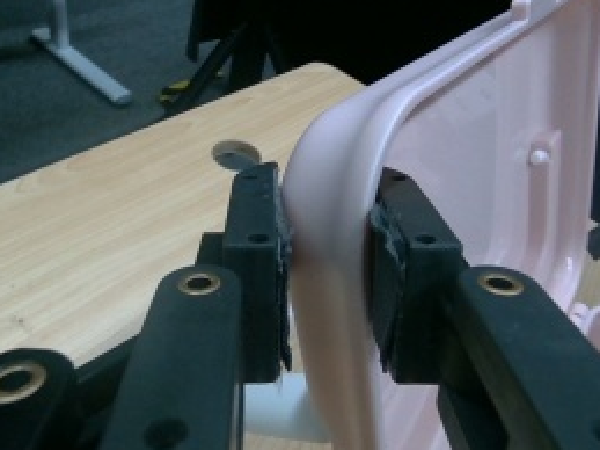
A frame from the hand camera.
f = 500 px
(1) i need the depth for the surface at [195, 182]
In inches, please. Tell me briefly.
Solution: That's 18.1 in.
(2) Distance of the surface at [195, 330] from the lens, in inches? Tell me briefly.
Solution: 2.6 in from the camera.
(3) Is the surface at [302, 91] out past 10 in from the camera?
Solution: yes
(4) Looking at this photo, what's the depth of the surface at [47, 189], in inches? Tell me briefly.
Solution: About 16.3 in.
